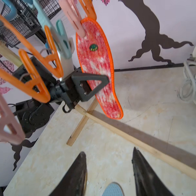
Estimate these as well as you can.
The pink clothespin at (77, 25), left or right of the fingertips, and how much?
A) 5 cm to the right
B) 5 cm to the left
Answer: B)
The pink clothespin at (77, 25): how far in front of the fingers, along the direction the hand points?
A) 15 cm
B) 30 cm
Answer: A)
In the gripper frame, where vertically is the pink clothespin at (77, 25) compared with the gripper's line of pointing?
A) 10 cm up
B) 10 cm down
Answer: A)
